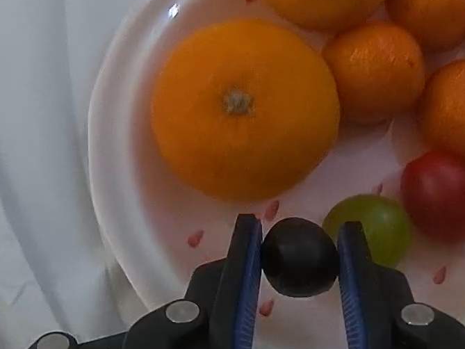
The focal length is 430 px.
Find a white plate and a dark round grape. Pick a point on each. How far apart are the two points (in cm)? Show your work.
White plate: at (161, 229), depth ≈ 14.2 cm
Dark round grape: at (296, 254), depth ≈ 11.0 cm
Difference across the image ≈ 4.7 cm
Depth difference = 14.2 - 11.0 = 3.2 cm
Distance = √(difference across the image² + depth difference²) = √(4.7² + 3.2²) = 5.7 cm
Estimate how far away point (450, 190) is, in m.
0.152
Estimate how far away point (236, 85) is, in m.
0.122
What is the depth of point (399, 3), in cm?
16.3
